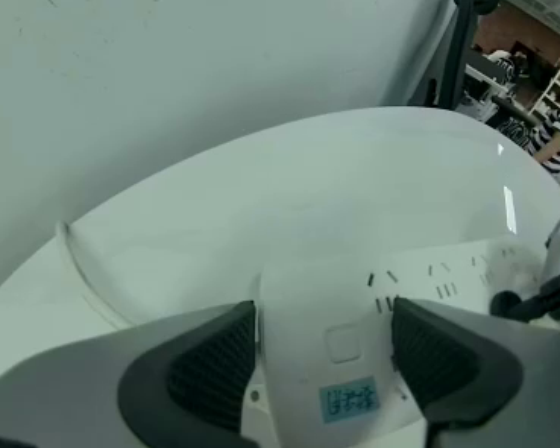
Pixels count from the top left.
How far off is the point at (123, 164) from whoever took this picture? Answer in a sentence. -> Its depth is about 17.4 centimetres.
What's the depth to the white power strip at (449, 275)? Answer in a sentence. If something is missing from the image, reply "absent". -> Its depth is about 10.1 centimetres.
